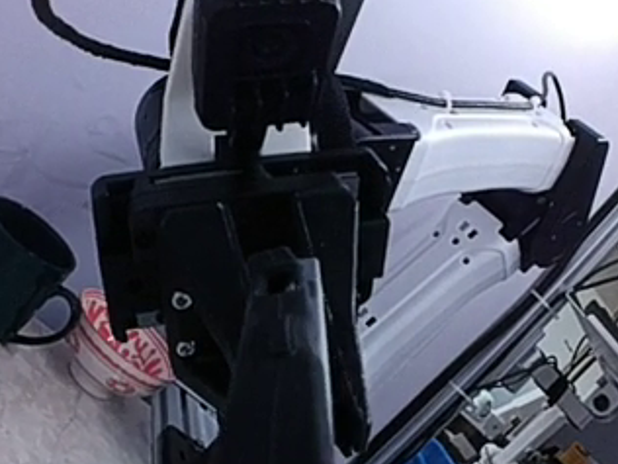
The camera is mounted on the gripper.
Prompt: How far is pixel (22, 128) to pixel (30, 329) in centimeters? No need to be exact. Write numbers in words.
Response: Twenty centimetres.

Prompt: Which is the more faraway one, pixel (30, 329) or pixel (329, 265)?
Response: Pixel (30, 329).

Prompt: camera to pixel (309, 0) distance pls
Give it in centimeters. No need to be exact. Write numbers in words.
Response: Sixteen centimetres.

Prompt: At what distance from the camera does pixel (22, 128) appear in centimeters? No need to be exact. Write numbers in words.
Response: Sixty-three centimetres.

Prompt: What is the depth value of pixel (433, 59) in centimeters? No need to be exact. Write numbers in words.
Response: Seventy centimetres.

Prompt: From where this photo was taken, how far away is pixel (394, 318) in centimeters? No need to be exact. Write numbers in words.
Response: Fifty-eight centimetres.

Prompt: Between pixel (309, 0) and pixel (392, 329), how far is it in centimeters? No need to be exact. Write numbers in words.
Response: Forty-five centimetres.

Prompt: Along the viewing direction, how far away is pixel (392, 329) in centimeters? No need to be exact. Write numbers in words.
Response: Fifty-eight centimetres.

